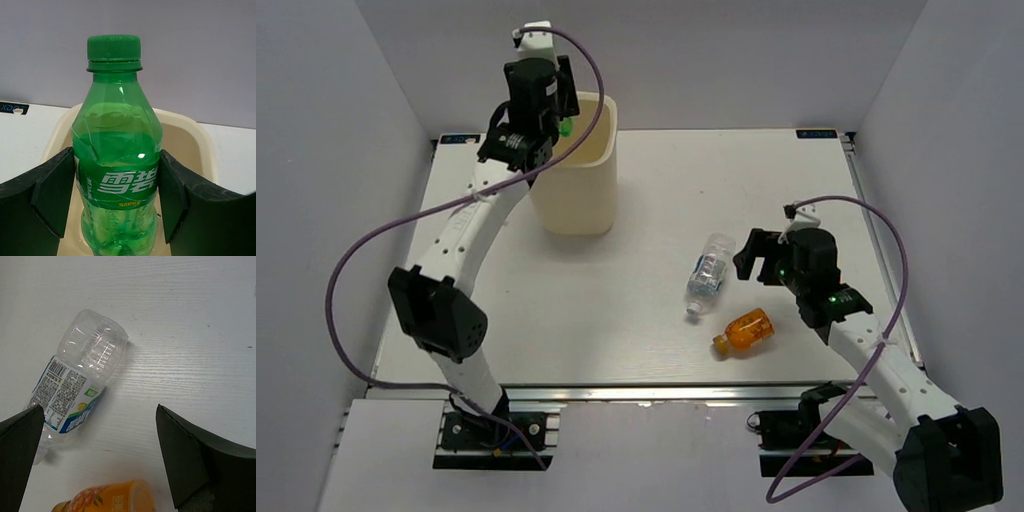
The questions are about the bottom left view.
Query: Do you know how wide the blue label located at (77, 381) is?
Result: 69 mm.
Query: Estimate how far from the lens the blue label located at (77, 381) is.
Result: 224 mm.
